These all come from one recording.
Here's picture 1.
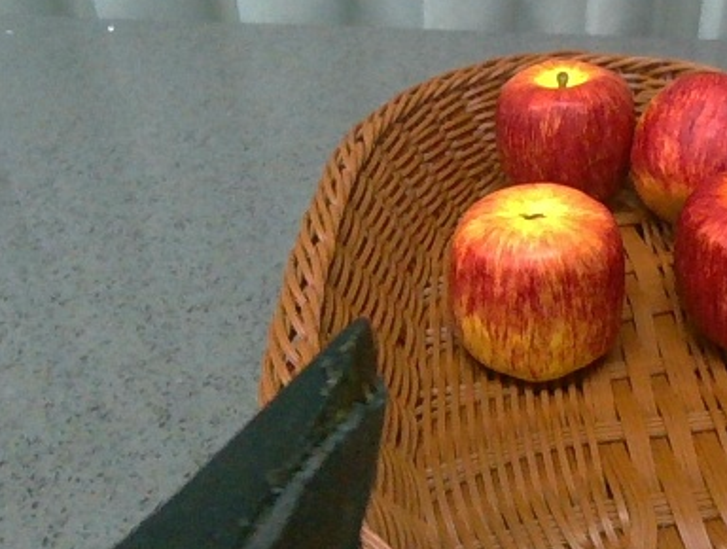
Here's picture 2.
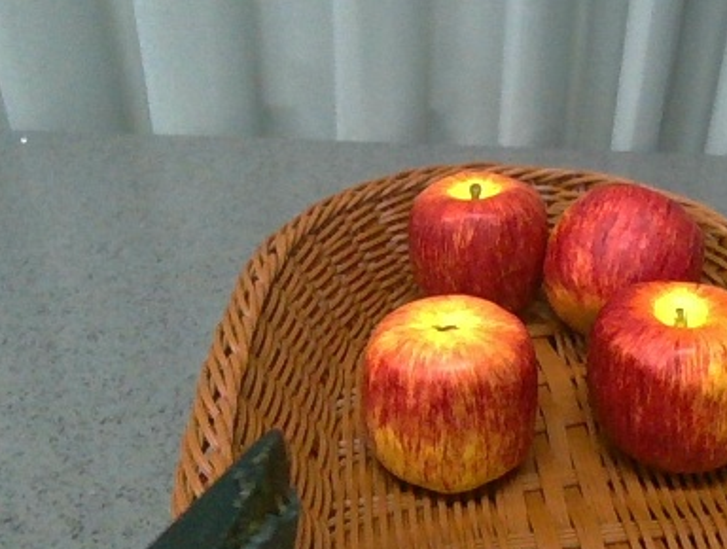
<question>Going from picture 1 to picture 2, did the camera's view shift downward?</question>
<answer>No</answer>
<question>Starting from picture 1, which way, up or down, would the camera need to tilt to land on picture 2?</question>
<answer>Up</answer>
